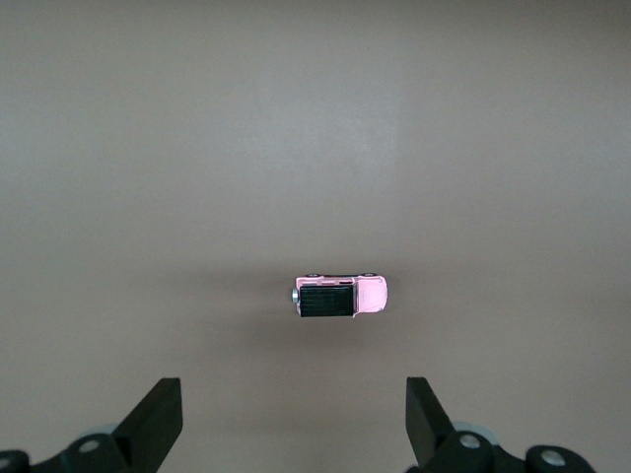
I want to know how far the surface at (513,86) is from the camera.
0.519 meters

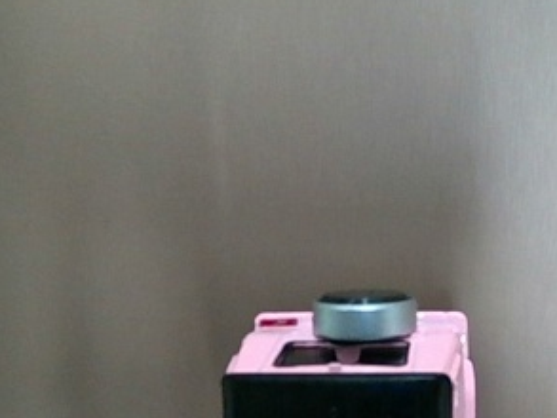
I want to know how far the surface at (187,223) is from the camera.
0.186 meters

